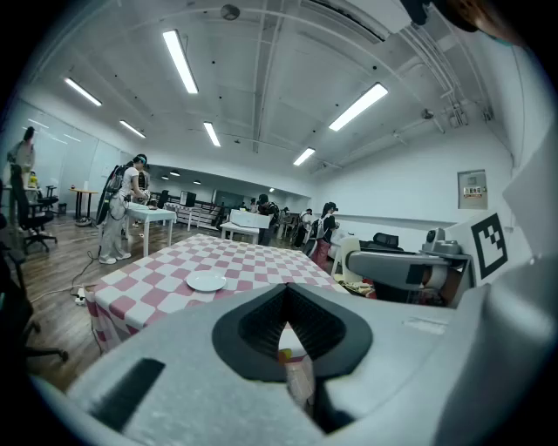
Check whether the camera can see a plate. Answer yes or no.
yes
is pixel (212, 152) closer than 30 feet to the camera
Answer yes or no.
yes
